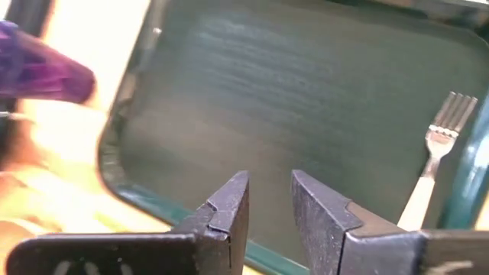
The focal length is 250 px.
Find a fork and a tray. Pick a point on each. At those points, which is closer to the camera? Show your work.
Fork: pixel (445, 127), depth: about 26.6 cm
Tray: pixel (286, 85), depth: about 31.5 cm
Compare the depths: 26.6 < 31.5
Closer: fork
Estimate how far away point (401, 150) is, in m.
0.277
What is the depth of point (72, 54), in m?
0.412
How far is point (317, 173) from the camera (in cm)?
29.7
